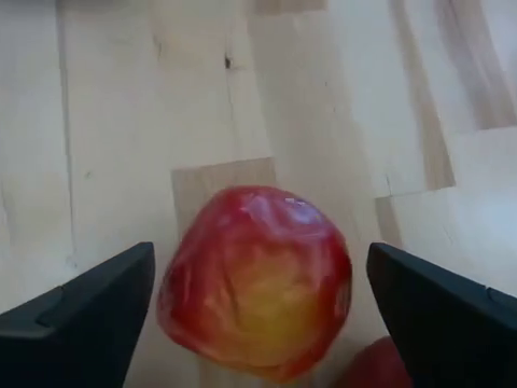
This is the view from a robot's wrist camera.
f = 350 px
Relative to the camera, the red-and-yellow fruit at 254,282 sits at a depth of 97 mm.
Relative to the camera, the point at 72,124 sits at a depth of 147 mm.
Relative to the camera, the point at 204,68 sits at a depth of 163 mm.
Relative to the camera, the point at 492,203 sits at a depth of 172 mm.
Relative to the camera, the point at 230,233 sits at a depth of 101 mm.
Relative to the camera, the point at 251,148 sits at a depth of 158 mm.
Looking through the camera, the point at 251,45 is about 169 mm away.
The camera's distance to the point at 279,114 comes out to 164 mm.
